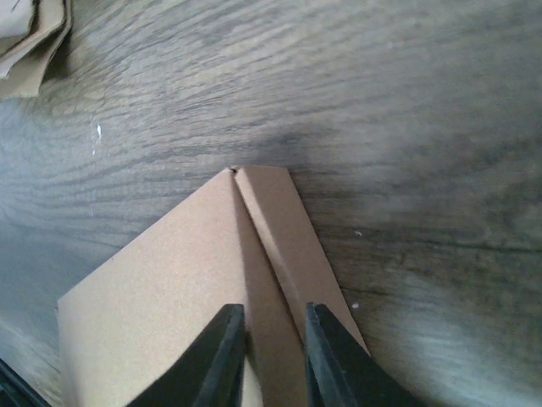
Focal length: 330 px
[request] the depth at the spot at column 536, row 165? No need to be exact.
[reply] 9 cm.
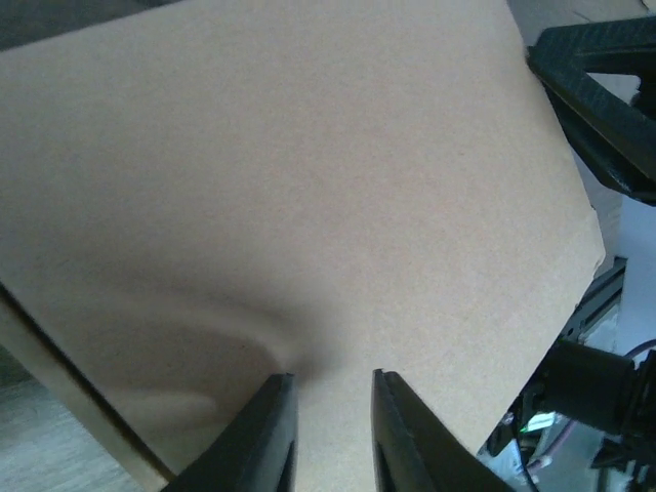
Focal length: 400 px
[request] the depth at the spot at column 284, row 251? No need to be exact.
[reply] 10 cm.
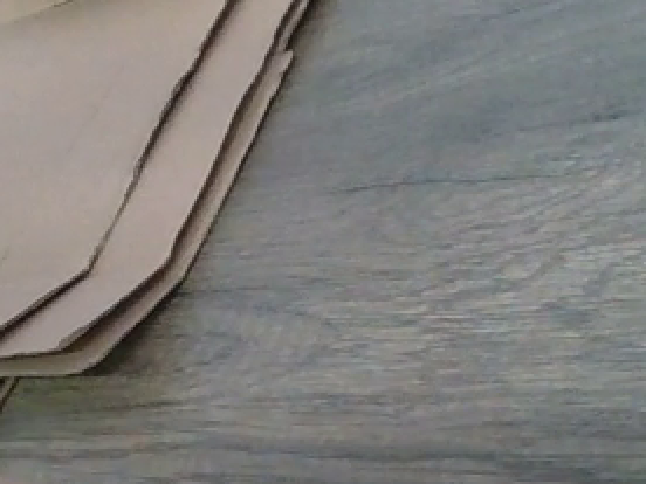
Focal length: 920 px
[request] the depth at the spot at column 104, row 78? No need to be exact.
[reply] 47 cm.
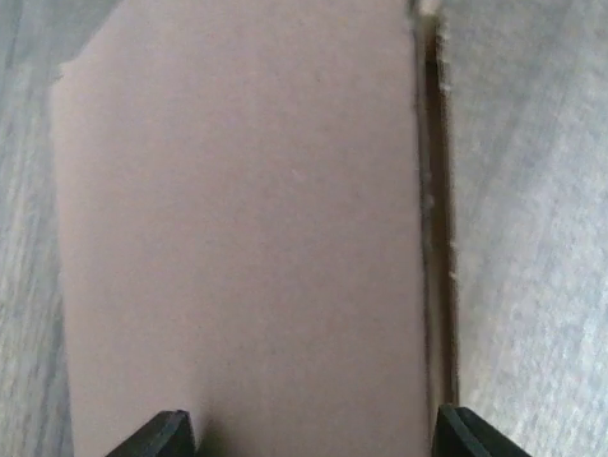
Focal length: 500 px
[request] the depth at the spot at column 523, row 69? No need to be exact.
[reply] 16 cm.
